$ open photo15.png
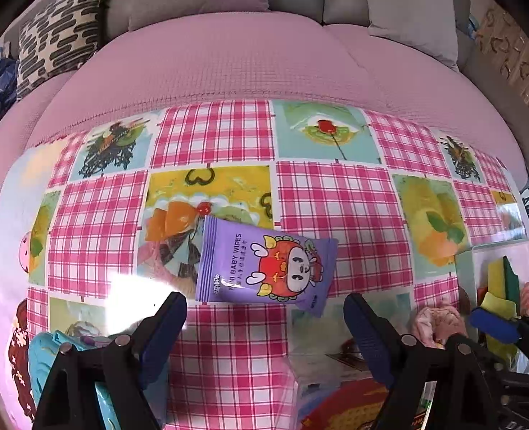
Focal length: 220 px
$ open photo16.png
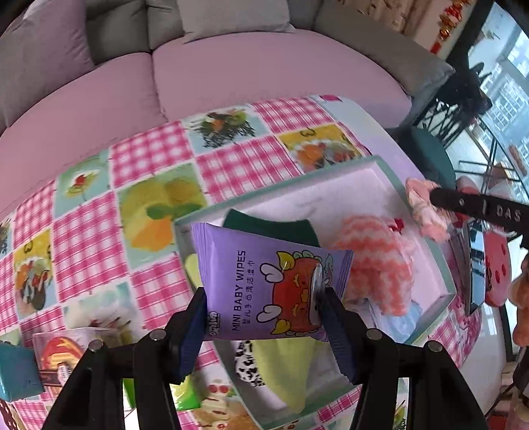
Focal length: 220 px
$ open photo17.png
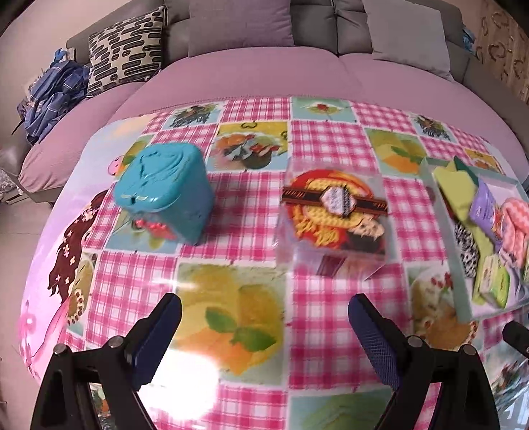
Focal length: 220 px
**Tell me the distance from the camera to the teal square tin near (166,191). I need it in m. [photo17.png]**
0.168

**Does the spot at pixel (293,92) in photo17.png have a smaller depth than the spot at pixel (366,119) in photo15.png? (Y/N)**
N

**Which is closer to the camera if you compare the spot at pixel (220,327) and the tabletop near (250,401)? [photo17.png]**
tabletop near (250,401)

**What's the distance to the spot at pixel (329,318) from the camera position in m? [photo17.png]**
0.183

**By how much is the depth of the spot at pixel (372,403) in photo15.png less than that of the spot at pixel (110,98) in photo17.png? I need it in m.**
0.555

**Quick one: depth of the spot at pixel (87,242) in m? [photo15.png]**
0.160

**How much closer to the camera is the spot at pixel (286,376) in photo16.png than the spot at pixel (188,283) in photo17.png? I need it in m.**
0.066

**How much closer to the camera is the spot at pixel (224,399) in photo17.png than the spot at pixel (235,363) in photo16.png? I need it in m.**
0.031

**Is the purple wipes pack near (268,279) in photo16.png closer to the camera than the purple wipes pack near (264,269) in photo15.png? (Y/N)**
Y

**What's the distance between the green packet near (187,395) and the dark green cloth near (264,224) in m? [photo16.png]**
0.183

